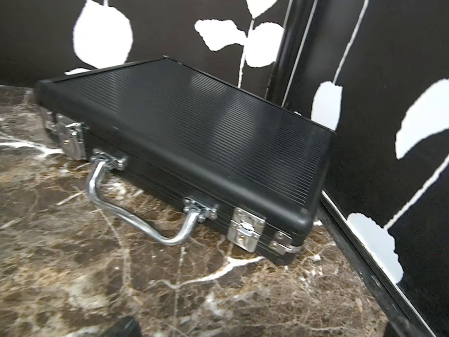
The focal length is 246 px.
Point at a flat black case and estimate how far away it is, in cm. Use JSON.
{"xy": [208, 138], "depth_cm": 24.9}
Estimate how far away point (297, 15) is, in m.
0.45
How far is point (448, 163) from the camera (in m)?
0.27
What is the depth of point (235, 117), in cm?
30.3
